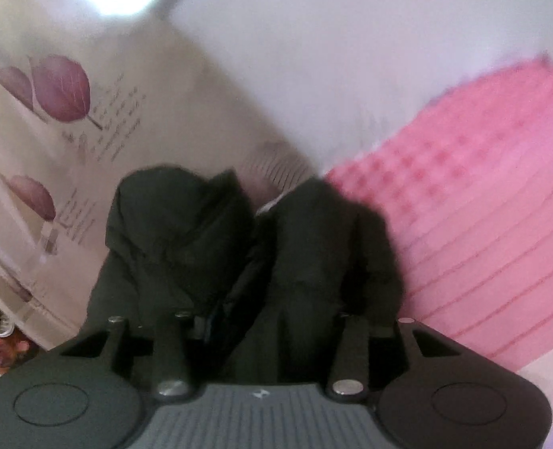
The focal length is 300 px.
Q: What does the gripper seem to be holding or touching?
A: A bunched-up dark cloth
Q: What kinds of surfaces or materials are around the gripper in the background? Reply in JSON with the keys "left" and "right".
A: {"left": "beige material printed with pinkish flowers and script writing", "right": "pink fabric with checks and stripes"}
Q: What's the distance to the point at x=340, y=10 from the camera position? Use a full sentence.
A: The distance between the camera and the point at x=340, y=10 comes out to 0.266 metres.
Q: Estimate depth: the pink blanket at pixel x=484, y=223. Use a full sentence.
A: The pink blanket at pixel x=484, y=223 appears at a camera distance of 0.142 metres.
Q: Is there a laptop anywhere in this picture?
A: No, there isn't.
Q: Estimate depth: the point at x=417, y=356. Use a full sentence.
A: Measured from the camera, the point at x=417, y=356 is 0.065 metres away.
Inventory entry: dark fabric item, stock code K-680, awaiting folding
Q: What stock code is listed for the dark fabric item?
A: K-680
